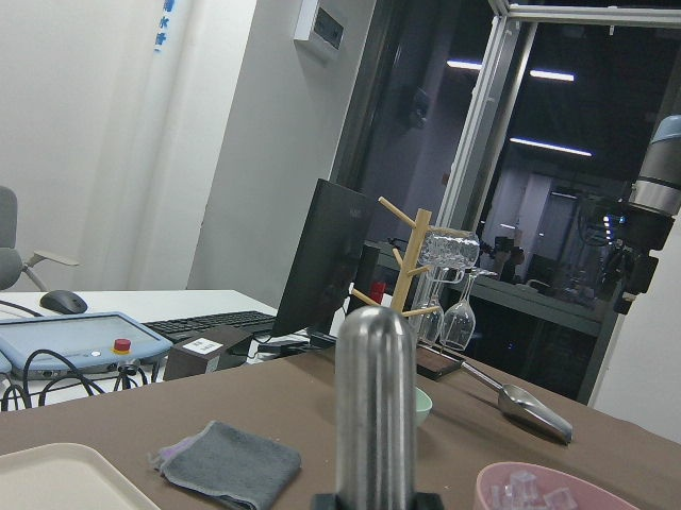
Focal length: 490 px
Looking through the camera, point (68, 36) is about 2.110m away.
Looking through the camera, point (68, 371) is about 0.812m away.
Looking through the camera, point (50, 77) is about 2.097m away.
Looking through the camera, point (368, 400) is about 0.128m away.
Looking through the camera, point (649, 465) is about 0.894m away.
